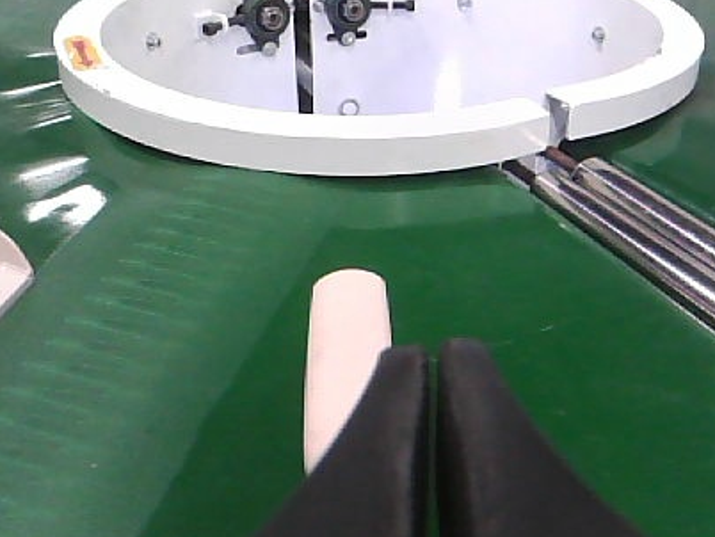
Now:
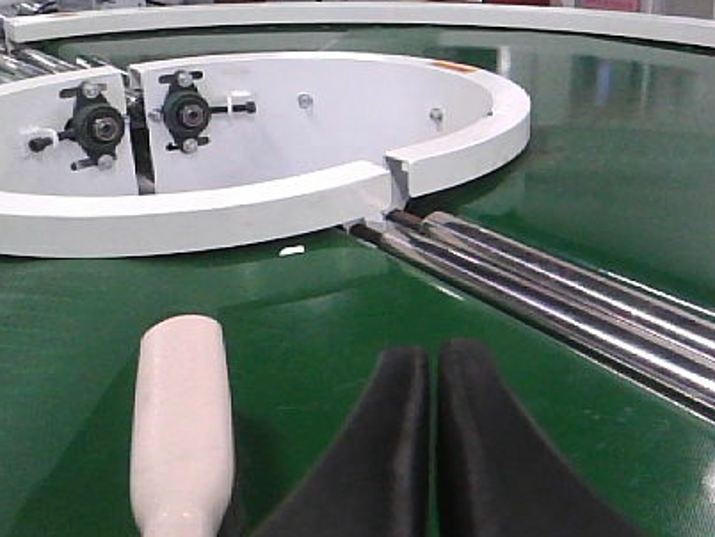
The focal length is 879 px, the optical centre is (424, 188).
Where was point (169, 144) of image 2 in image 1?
[329, 35]
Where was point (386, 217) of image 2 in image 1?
[540, 154]
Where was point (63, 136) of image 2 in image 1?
[233, 21]
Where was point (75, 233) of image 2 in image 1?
[248, 146]
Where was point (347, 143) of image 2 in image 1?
[502, 51]
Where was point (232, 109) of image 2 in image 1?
[392, 5]
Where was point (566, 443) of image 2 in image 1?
[705, 444]
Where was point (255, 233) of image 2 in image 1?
[414, 165]
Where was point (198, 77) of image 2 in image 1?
out of view
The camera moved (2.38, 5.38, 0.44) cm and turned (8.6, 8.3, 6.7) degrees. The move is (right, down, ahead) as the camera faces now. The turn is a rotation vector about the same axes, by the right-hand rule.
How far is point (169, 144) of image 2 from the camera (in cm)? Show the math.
In image 1: (329, 35)
Lens distortion: small
Corrected for the turn = (329, 35) rotated by (-8.6, -8.3, -6.7) degrees = (190, 186)
Disparity in y = 186 - 144 = 42 px
Pixels from centre = 186 - 188 = -2 px
Depth = (focal length * move down - pixels from centre * move ahead) / disparity = (879 * 5.38 - (-2) * 0.44) / 42 = (4729.02 - (-0.88)) / 42 = 4729.9 / 42 = 112.6 cm
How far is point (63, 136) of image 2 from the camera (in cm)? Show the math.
In image 1: (233, 21)
Lens distortion: small
Corrected for the turn = (233, 21) rotated by (-8.6, -8.3, -6.7) degrees = (87, 182)
Disparity in y = 182 - 136 = 46 px
Pixels from centre = 182 - 188 = -6 px
Depth = (focal length * move down - pixels from centre * move ahead) / disparity = (879 * 5.38 - (-6) * 0.44) / 46 = (4729.02 - (-2.64)) / 46 = 4731.66 / 46 = 102.9 cm
